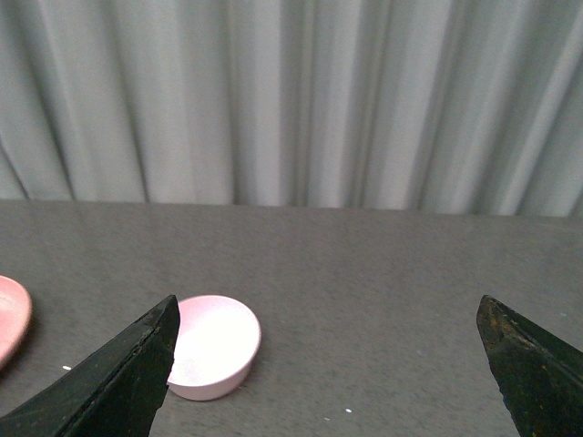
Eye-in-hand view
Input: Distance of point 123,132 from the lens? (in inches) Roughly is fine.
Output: 25
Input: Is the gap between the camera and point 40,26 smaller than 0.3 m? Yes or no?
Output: no
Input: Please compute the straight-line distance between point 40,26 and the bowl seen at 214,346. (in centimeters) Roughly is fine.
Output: 55
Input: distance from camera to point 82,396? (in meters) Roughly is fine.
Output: 0.06
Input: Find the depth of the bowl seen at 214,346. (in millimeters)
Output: 428
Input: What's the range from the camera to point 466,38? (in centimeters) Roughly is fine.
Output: 61
